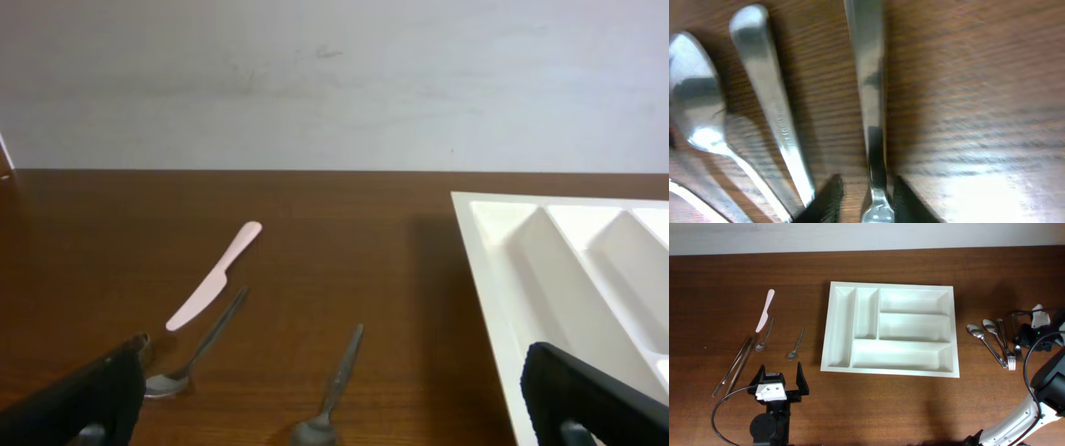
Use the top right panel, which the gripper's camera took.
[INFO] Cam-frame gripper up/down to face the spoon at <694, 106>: up
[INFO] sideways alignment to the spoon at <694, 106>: left: 90 millimetres
